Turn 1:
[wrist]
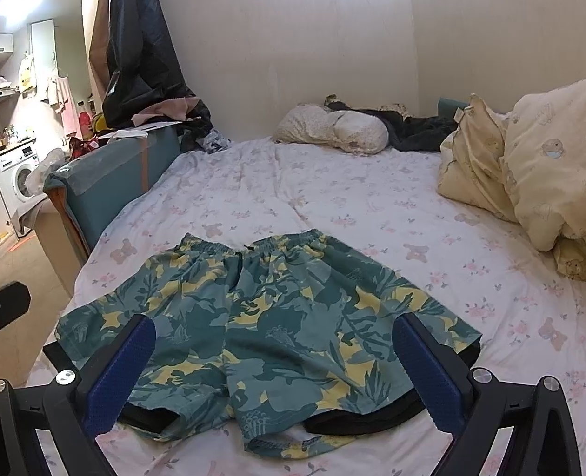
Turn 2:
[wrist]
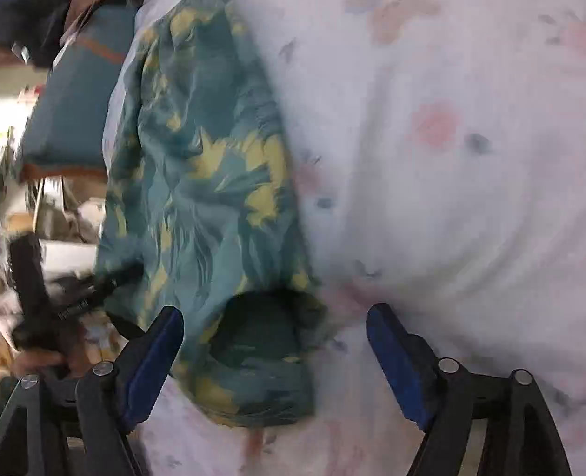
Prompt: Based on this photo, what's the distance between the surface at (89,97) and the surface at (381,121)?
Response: 685 millimeters

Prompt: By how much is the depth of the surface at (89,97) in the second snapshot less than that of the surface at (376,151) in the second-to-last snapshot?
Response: 627 millimeters

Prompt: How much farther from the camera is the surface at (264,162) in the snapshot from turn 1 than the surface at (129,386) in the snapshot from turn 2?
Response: 1001 millimeters

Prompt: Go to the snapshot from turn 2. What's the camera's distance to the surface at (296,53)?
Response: 153 millimeters

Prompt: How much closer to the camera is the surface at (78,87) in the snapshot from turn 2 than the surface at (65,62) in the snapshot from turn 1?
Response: 1295 millimeters

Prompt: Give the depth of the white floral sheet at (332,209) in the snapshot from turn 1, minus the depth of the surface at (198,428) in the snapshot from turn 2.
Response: 478 millimeters

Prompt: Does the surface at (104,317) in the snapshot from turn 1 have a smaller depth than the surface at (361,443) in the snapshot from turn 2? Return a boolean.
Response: false

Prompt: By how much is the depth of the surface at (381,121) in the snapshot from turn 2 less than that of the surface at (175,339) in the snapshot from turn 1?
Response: 236 millimeters

